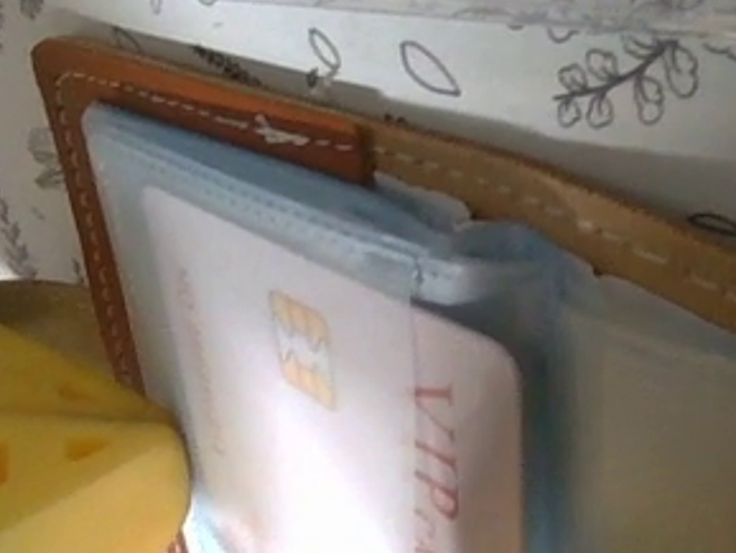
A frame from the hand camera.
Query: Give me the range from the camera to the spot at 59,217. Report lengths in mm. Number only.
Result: 155
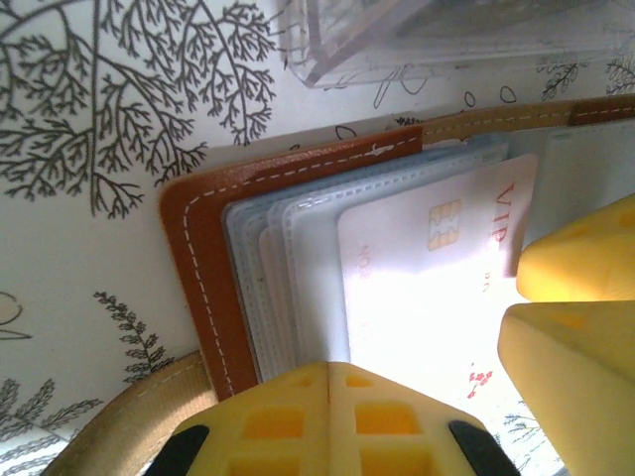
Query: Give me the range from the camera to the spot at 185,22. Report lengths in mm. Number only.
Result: 60
